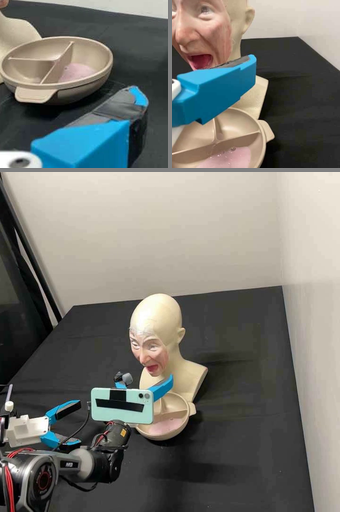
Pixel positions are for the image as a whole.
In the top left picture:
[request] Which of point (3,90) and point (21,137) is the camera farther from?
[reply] Point (3,90)
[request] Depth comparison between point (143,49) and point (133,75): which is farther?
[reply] Point (143,49)
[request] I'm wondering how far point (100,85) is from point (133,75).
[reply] Around 8.3 cm
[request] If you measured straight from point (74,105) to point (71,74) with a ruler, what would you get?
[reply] Around 7.1 cm
